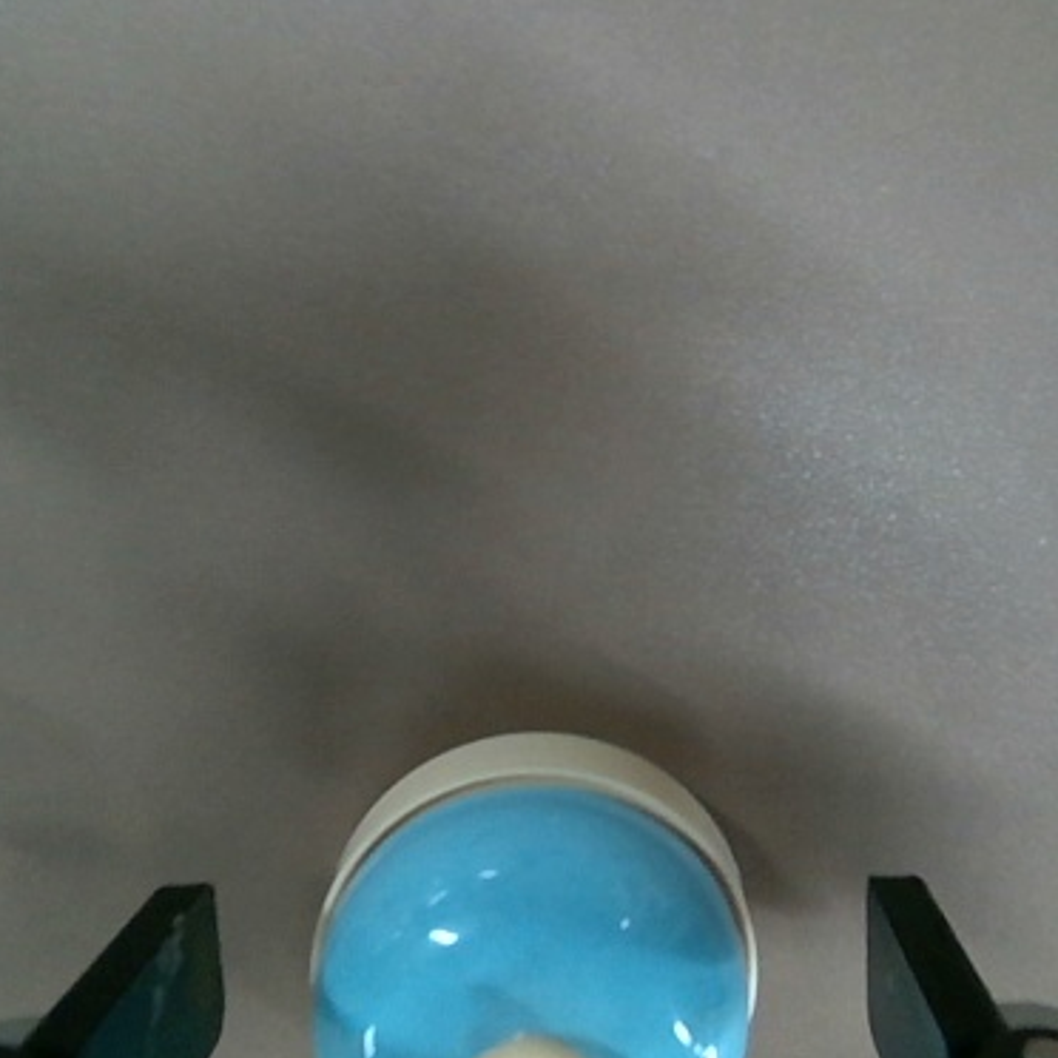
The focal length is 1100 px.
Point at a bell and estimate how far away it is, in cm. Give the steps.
Position in the image: (524, 911)
Opposite edges: (311, 955), (757, 955)
Span in pixels = 757 - 311 = 446 px
Physical span ≈ 5.8 cm
Distance = focal length × physical span / span in pixels = 1100 × 5.8 / 446 = 14.3 cm
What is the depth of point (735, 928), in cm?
14.4
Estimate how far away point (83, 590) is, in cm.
15.5
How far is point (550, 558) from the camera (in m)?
0.156
